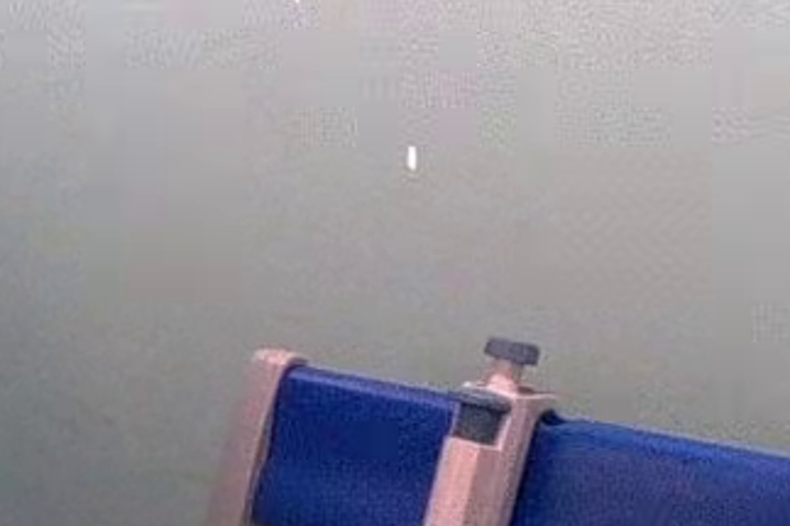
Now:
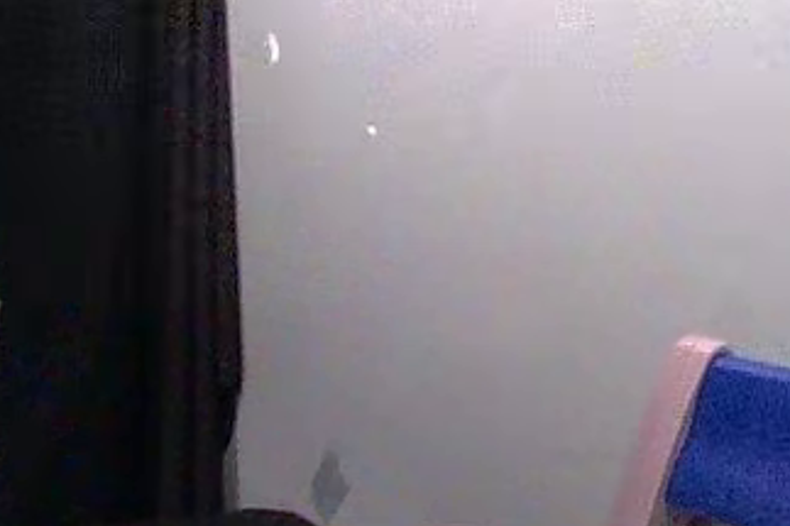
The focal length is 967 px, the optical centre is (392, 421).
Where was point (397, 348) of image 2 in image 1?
[8, 374]
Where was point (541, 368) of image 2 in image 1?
[155, 386]
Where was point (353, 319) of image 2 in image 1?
out of view
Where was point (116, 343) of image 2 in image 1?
out of view
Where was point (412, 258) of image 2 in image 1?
[13, 275]
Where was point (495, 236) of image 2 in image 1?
[95, 249]
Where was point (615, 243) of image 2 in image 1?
[212, 253]
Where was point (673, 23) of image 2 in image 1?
[245, 26]
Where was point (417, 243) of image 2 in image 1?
[17, 259]
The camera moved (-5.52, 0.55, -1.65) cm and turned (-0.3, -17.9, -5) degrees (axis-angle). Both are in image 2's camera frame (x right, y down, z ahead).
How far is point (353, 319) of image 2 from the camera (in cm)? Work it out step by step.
Match in image 1: out of view, so can't triangulate
Depth ~ 87.1 cm
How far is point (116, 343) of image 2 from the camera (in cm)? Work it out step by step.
Match in image 1: out of view, so can't triangulate
Depth ~ 105.5 cm
